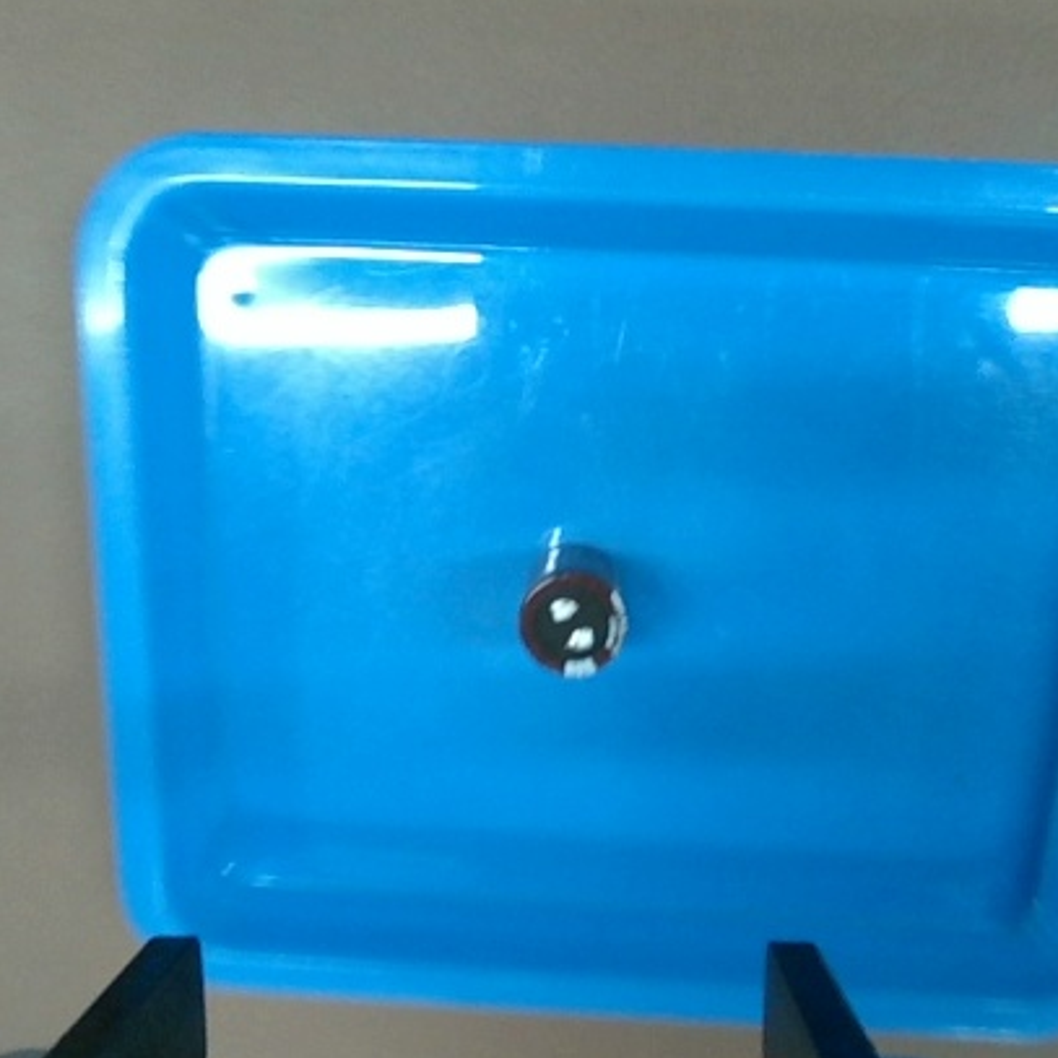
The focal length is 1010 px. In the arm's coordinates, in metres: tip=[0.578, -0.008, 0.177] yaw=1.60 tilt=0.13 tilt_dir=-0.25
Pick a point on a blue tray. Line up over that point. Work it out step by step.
Blue tray: pixel (898, 430)
Where the gripper would land: (534, 695)
Offset right in the picture ≈ 0.115 m
Offset up in the picture ≈ 0.085 m
Picture right, in the arm's axes = (cos(yaw), sin(yaw)) = (cos(1.60), sin(1.60)) = (-0.029, 1.000)
Picture up, in the arm's axes = (-sin(yaw), cos(yaw)) = (-1.000, -0.029)
Move = offset right · picture right + offset up · picture up = 0.115 · (-0.029, 1.000) + 0.085 · (-1.000, -0.029) = (-0.088, 0.113) m
Goal = tip + move = (0.578, -0.008) + (-0.088, 0.113) = (0.490, 0.105) m
Distance to move = √((-0.088)² + 0.113²) = 0.143 m
Already lined up (within 0.02 m)? 0.143 ≥ 0.02, so no
